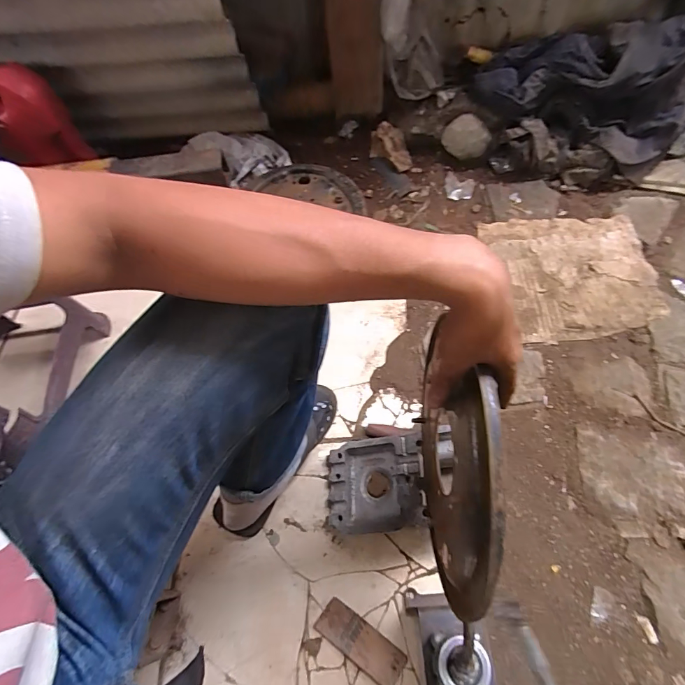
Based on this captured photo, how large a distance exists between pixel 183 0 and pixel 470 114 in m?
0.597

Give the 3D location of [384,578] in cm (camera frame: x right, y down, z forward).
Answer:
(6.3, 34.7, 57.4)

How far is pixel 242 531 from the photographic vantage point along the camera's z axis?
0.614 m

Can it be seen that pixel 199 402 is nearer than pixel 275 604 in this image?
Yes

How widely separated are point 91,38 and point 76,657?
3.032ft

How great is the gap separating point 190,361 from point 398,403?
19.14 inches

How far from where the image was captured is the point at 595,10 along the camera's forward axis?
84.5 cm

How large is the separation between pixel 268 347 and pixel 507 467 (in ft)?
1.692

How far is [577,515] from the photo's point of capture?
580 mm

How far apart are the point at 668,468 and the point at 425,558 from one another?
1.347 ft

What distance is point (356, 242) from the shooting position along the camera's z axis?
246 millimetres

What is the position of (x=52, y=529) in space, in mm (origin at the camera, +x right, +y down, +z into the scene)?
(-213, 138, 307)

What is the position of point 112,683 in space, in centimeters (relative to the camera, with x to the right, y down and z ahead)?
(-18.2, 27.3, 32.8)

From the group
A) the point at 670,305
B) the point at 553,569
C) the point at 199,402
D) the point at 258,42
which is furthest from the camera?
the point at 258,42

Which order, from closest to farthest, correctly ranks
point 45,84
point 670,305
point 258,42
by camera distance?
1. point 670,305
2. point 45,84
3. point 258,42

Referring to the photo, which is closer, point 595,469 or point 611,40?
point 595,469

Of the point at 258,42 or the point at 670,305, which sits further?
the point at 258,42

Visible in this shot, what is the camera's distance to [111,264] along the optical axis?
23.9 centimetres

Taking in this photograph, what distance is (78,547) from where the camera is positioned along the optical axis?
314 millimetres

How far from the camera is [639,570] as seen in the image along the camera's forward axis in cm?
53.4

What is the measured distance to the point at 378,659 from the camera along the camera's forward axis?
1.728 feet

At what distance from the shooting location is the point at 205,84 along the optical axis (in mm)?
871

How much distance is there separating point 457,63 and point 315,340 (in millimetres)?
966
